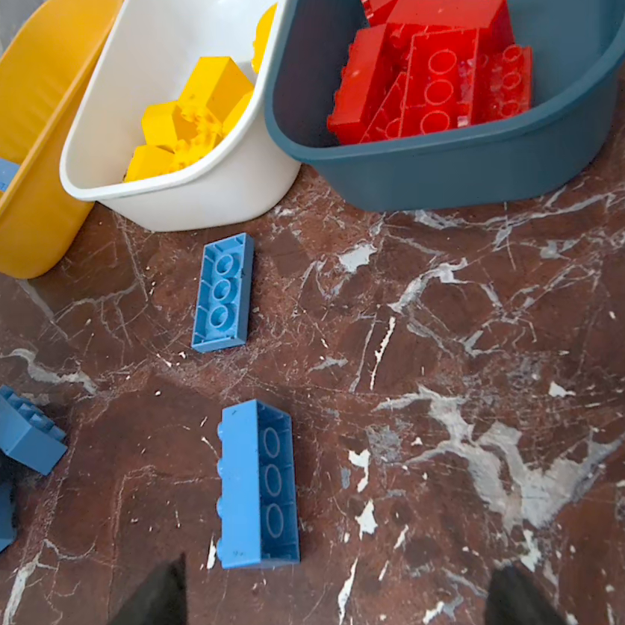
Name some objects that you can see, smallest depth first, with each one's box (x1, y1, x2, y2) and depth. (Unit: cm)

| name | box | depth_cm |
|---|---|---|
| blue toy brick | [217, 400, 299, 569] | 20.8 |
| red toy brick | [401, 29, 485, 137] | 23.5 |
| red toy brick | [473, 45, 532, 122] | 24.0 |
| red toy brick | [359, 72, 407, 143] | 27.3 |
| red toy brick | [327, 26, 395, 144] | 27.6 |
| blue toy brick | [192, 234, 254, 352] | 29.0 |
| yellow toy brick | [178, 57, 252, 126] | 34.2 |
| yellow toy brick | [124, 145, 183, 182] | 34.8 |
| yellow toy brick | [142, 102, 196, 147] | 35.9 |

